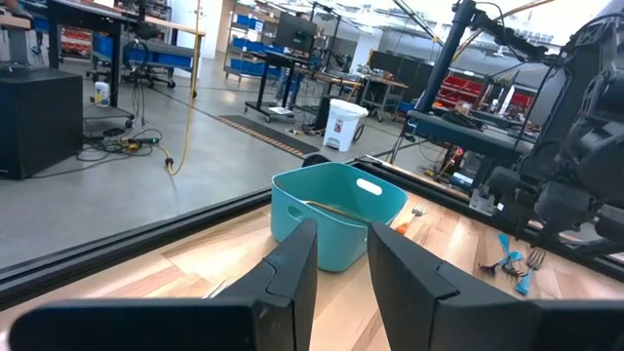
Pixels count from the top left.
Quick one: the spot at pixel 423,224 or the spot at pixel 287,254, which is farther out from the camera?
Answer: The spot at pixel 423,224
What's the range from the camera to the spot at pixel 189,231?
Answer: 0.390 m
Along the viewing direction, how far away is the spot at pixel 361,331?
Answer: 0.316 m
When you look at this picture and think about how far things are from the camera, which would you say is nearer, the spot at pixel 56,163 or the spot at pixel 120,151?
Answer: The spot at pixel 56,163
